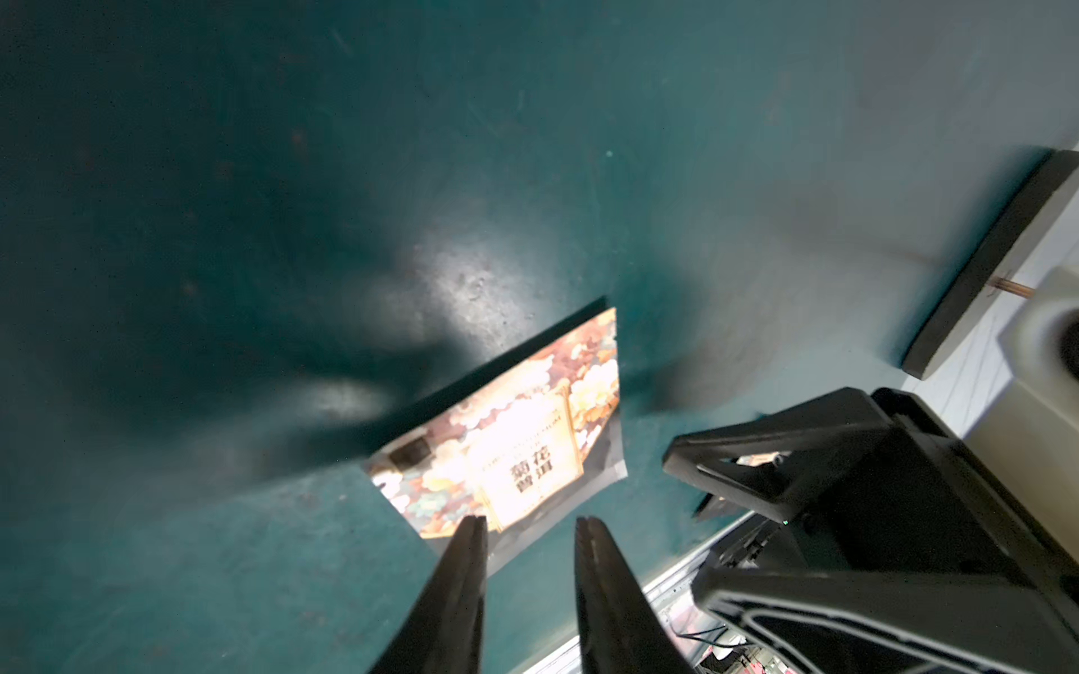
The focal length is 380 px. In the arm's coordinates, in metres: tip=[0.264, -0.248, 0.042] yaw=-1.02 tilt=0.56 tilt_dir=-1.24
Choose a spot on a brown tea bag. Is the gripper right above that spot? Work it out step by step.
Brown tea bag: pixel (513, 444)
Spot straight below the gripper: (481, 449)
Gap right in the image: about 0.011 m
Gap up in the image: about -0.005 m
Image right, in the arm's axes = (cos(yaw), sin(yaw)) = (cos(-1.02), sin(-1.02)) = (0.523, -0.852)
Image up, in the arm's axes = (-sin(yaw), cos(yaw)) = (0.852, 0.523)
Move = gap right * image right + gap up * image up = 0.011 * (0.523, -0.852) + (-0.005) * (0.852, 0.523) = (0.001, -0.012) m
Target = tip + move = (0.264, -0.248) + (0.001, -0.012) = (0.265, -0.260) m
Distance to move = sqrt(0.001^2 + (-0.012)^2) = 0.012 m
Lined up (within 0.02 m)? 0.012 < 0.02, so yes
